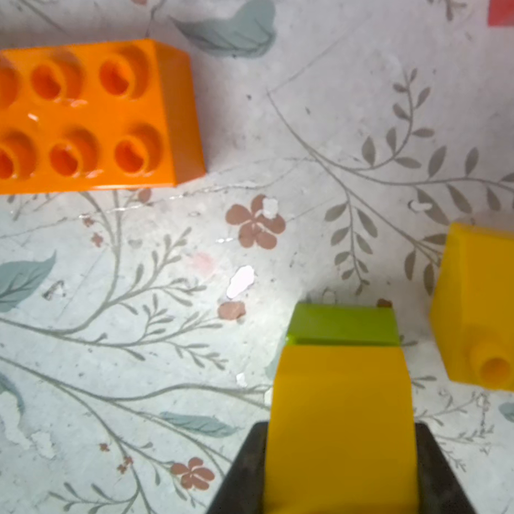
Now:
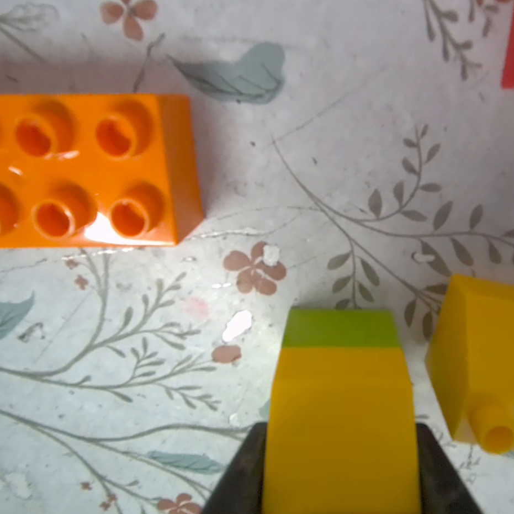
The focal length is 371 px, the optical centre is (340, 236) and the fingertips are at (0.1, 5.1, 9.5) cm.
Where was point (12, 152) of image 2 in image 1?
[30, 99]
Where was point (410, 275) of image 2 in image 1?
[408, 225]
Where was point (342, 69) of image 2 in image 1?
[330, 18]
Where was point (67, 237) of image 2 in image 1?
[77, 178]
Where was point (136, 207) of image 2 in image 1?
[136, 145]
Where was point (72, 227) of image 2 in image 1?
[80, 168]
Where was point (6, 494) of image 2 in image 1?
[33, 454]
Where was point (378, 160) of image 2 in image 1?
[369, 107]
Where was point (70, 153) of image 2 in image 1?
[79, 101]
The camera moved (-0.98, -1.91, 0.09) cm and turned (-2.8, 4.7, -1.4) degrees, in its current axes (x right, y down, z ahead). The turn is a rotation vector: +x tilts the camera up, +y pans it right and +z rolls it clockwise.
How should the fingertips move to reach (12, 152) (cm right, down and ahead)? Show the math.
In image 1: (30, 99)
Lens distortion: small
Corrected for the turn = (30, 99) rotated by (2.8, -4.7, 1.4) degrees = (-29, 58)
Shift in y = 58 - 152 = -94 px
Pixels from centre = 58 - 236 = -178 px
Depth = (focal length * move down - pixels from centre * move ahead) / shift = (371 * (-1.91) - (-178) * 0.09) / (-94) = (-708.61 - (-16.02)) / (-94) = -692.59 / (-94) = 7.4 cm
Right of the camera = (x - centre x) * depth / focal length = (12 - 340) * 7.4 / 371 = -6.5 cm
Down from the camera = (y - centre y) * depth / focal length = (152 - 236) * 7.4 / 371 = -1.7 cm
From the fingertips = (right, down, depth) - fingertips = (-6.5, -1.7, 7.4) - (0.1, 5.1, 9.5) = (-6.6, -6.8, -2.1) cm
Would closing now pinch that exact spot? no
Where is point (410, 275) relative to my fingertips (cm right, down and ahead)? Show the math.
In image 1: (408, 225)
Lens distortion: small
Corrected for the turn = (408, 225) rotated by (2.8, -4.7, 1.4) degrees = (378, 208)
Shift in y = 208 - 275 = -67 px
Pixels from centre = 208 - 236 = -28 px
Depth = (focal length * move down - pixels from centre * move ahead) / shift = (371 * (-1.91) - (-28) * 0.09) / (-67) = (-708.61 - (-2.52)) / (-67) = -706.09 / (-67) = 10.5 cm
Right of the camera = (x - centre x) * depth / focal length = (410 - 340) * 10.5 / 371 = 2.0 cm
Down from the camera = (y - centre y) * depth / focal length = (275 - 236) * 10.5 / 371 = 1.1 cm
From the fingertips = (right, down, depth) - fingertips = (2.0, 1.1, 10.5) - (0.1, 5.1, 9.5) = (1.9, -4.0, 1.0) cm
Would closing now pinch that exact spot? no
